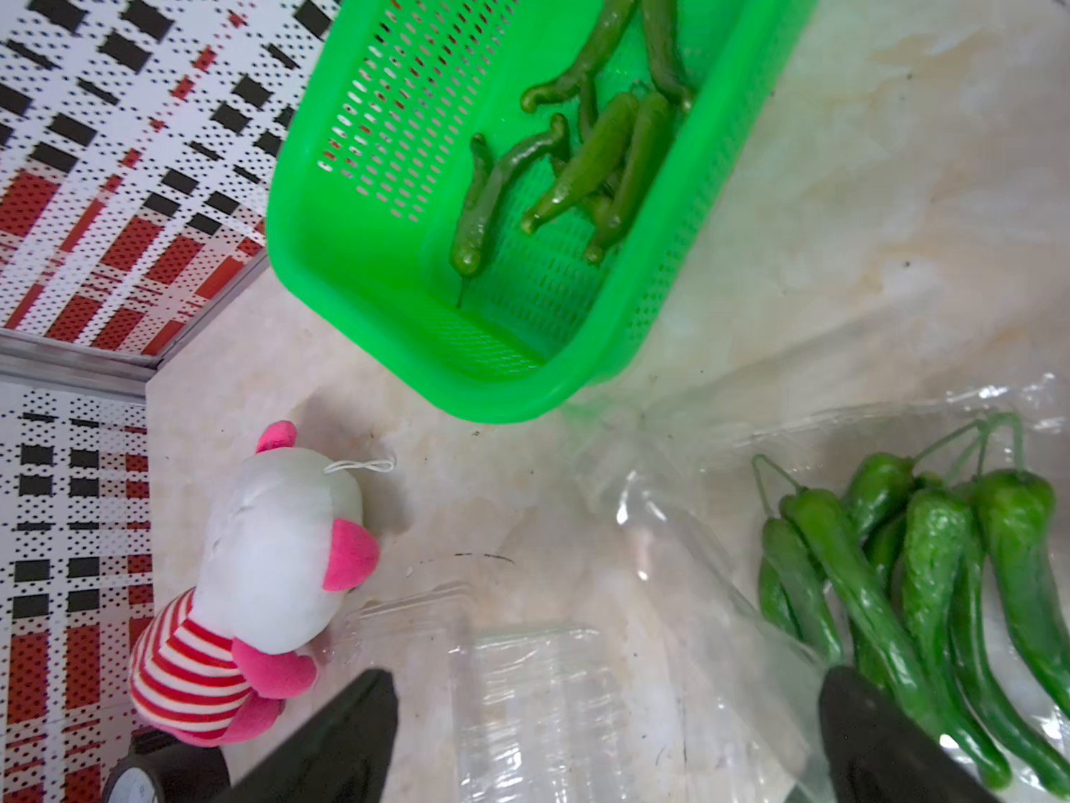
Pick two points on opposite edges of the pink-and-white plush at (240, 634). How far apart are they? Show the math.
Physical span ≈ 19.2 cm
Opposite edges: (180, 739), (336, 469)
Span in the image = √((336 − 180)² + (739 − 469)²) = 312 px
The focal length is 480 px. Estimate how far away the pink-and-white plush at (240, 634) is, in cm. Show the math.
Depth = focal length × physical span / span in the image = 480 × 19.2 / 312 = 29.5 cm
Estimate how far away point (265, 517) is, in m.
0.28
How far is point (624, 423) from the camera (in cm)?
26.9
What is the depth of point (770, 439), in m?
0.23
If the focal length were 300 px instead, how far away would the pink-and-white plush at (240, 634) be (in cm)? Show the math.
Depth = focal length × physical span / span in the image = 300 × 19.2 / 312 = 18.5 cm
